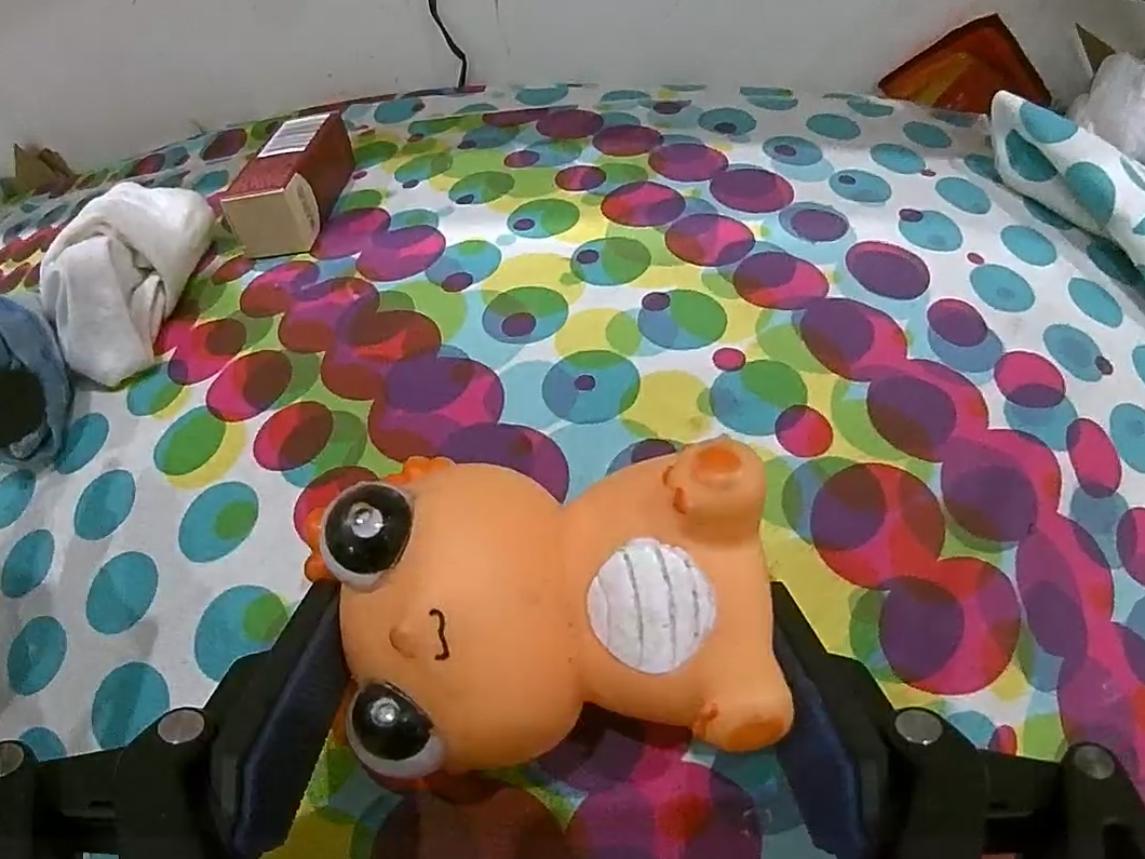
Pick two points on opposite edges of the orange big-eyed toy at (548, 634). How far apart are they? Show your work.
Physical span ≈ 4.0 cm
Edges: (536, 483), (558, 741)
Span in pixels = √((558 − 536)² + (741 − 483)²) = 259 px
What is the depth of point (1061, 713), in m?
0.095
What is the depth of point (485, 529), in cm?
9.4
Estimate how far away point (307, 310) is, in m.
0.205
